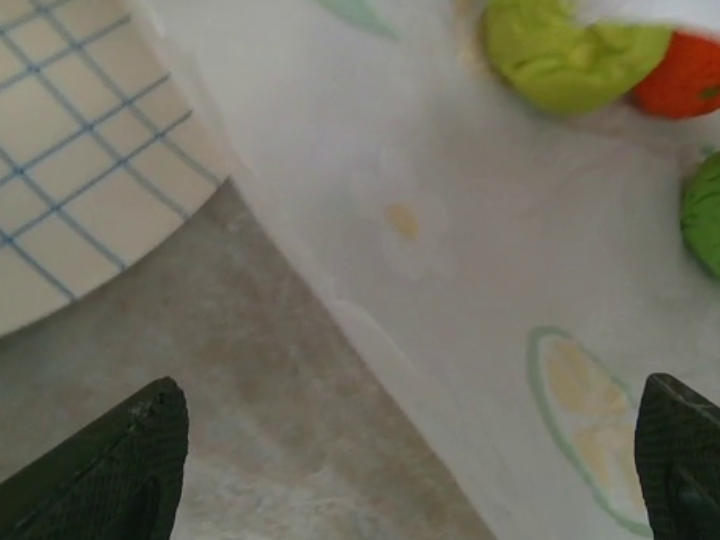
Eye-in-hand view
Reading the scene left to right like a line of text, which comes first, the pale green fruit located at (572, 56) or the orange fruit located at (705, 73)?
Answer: the pale green fruit
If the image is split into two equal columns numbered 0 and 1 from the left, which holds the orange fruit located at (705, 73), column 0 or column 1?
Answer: column 1
